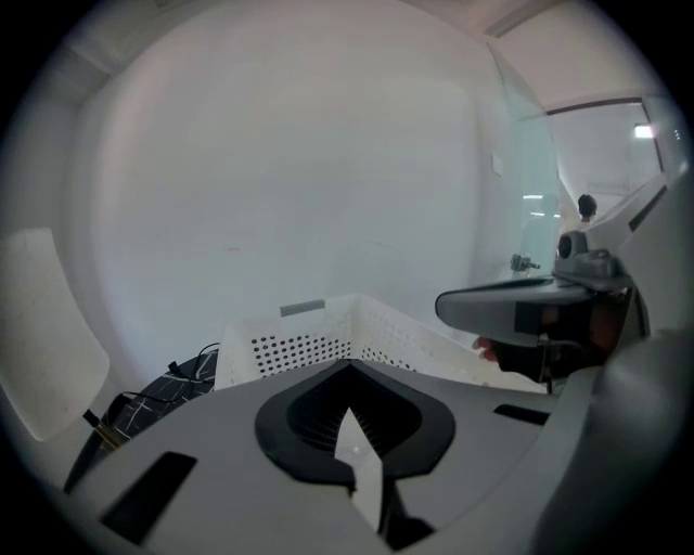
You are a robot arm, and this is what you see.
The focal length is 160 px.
What is the depth value of the spot at (273, 188)? Answer: 37.8 cm
Tell me whether the spot at (445, 236) is closer to the camera than the spot at (246, 181). Answer: No
Which is closest to the camera between the spot at (406, 334) and the spot at (219, 343)? Answer: The spot at (406, 334)
I'd like to know the distance between the spot at (445, 236) and the spot at (406, 334). Answer: 45.5 cm
Does the spot at (405, 347) appear closer to the camera than the spot at (415, 226) in this picture? Answer: Yes
What distance is there between the spot at (273, 188) and the spot at (219, 343)? Answer: 51.4 cm
Please give distance of the spot at (405, 347) from the spot at (246, 181). Answer: 52.5 cm
